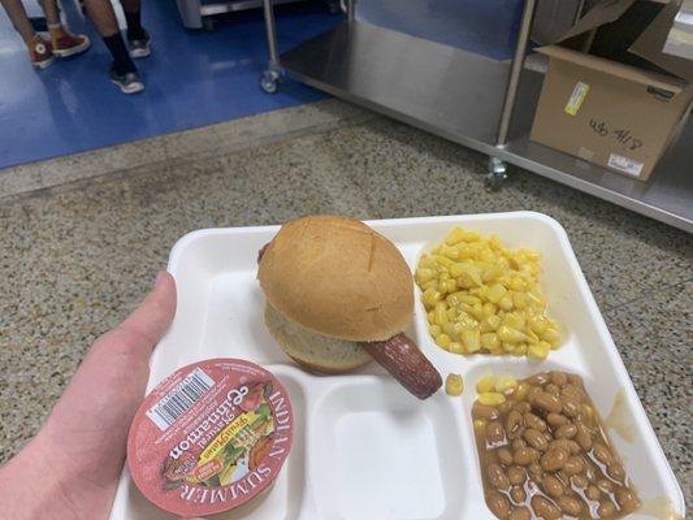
[request] Measure longest side of the barcode on yogurt lid. Roughly is fine.
[reply] 33 millimetres
